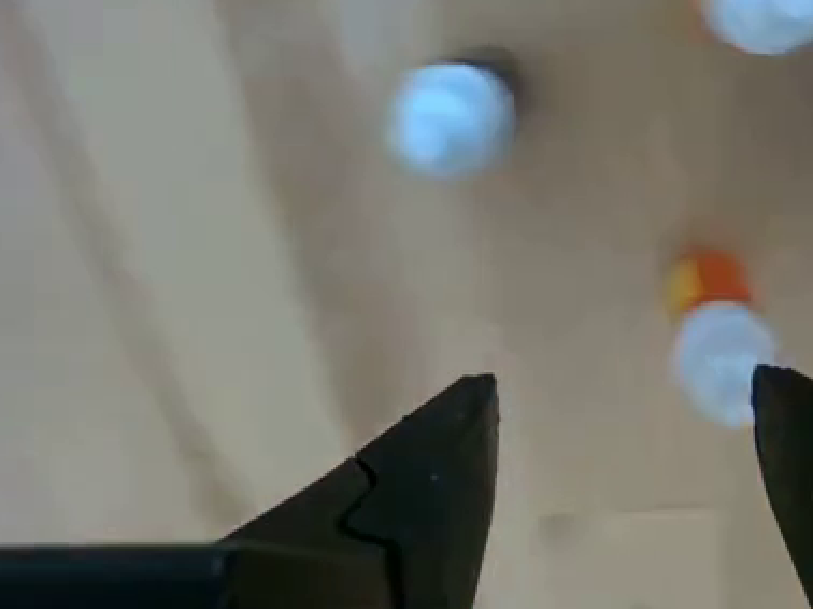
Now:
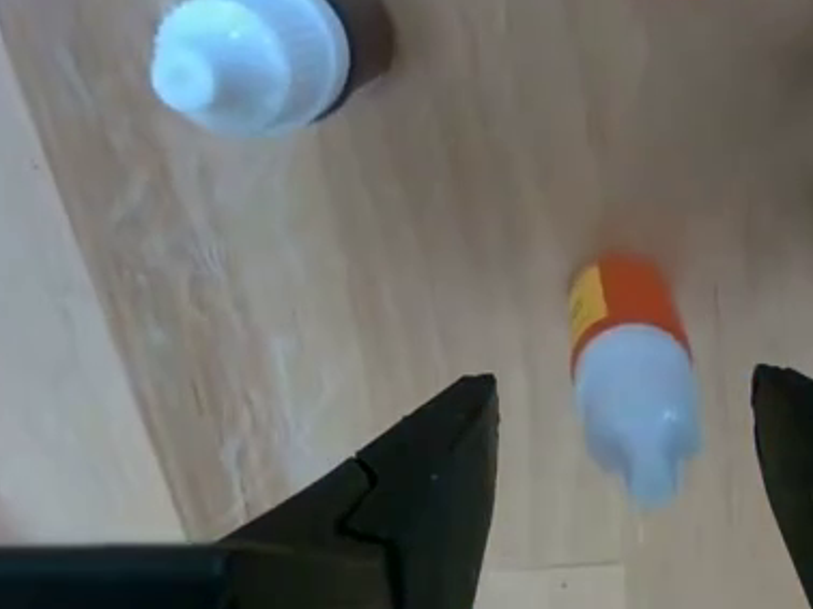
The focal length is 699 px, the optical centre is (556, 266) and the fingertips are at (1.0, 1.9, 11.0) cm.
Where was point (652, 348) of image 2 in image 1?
[731, 318]
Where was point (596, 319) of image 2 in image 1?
[688, 296]
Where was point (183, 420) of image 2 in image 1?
[357, 390]
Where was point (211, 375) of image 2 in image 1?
[381, 353]
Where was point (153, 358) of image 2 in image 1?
[334, 340]
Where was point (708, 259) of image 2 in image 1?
[778, 247]
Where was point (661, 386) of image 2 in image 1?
[739, 349]
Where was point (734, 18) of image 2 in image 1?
[786, 65]
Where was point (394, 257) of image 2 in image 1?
[528, 257]
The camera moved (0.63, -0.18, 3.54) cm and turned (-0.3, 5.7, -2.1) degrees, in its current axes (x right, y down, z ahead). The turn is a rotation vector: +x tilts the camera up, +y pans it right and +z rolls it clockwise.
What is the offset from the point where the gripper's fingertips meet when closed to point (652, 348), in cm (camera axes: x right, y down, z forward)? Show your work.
In image 1: (731, 318)
Lens distortion: small, but the shift is too small to rely on once the turn is undone
Depth ≈ 9.9 cm
Right of the camera = (x − centre x) × depth / focal length = (652 − 556) × 9.9 / 699 = 1.4 cm
Down from the camera = (y − centre y) × depth / focal length = (348 − 266) × 9.9 / 699 = 1.2 cm
From the fingertips = (right, down, depth) − fingertips = (1.4, 1.2, 9.9) − (1.0, 1.9, 11.0) = (0.4, -0.7, -1.1) cm
Would closing now pinch that exact spot? maybe
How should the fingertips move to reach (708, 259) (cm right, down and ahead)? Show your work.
In image 1: (778, 247)
Lens distortion: small
With the camera's turn undone = (778, 247) rotated by (0.3, -5.7, 2.1) degrees = (704, 251)
Parallax in y = 251 − 259 = -8 px, too small to triangulate
Depth ≈ 12.2 cm
Right of the camera = (x − centre x) × depth / focal length = (708 − 556) × 12.2 / 699 = 2.7 cm
Down from the camera = (y − centre y) × depth / focal length = (259 − 266) × 12.2 / 699 = -0.1 cm
From the fingertips = (right, down, depth) − fingertips = (2.7, -0.1, 12.2) − (1.0, 1.9, 11.0) = (1.7, -2.0, 1.2) cm
Would closing now pinch that exact spot? no
